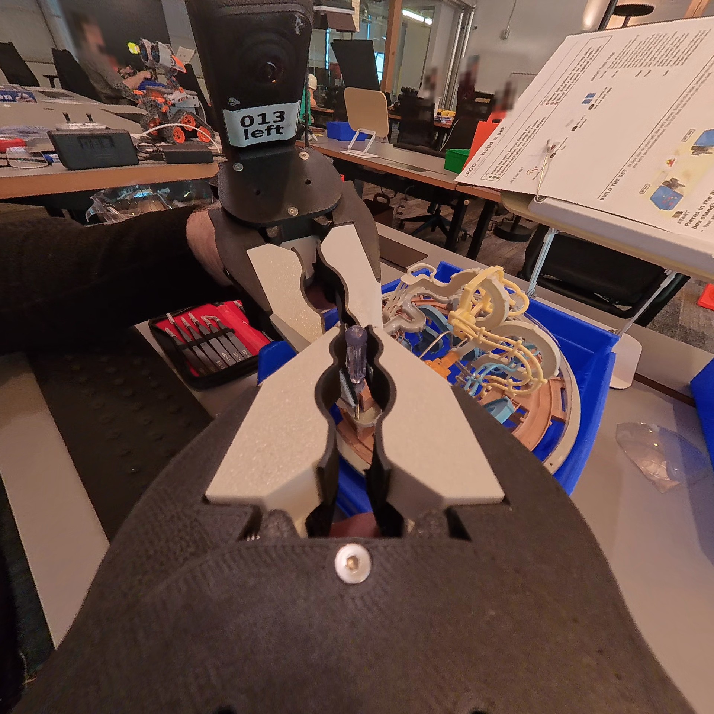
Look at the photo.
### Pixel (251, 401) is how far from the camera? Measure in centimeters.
8.7 centimeters

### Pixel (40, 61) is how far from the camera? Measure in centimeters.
424.3 centimeters

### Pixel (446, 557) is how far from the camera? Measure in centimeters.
5.0 centimeters

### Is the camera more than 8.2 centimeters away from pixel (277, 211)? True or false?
True

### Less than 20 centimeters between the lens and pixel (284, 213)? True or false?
True

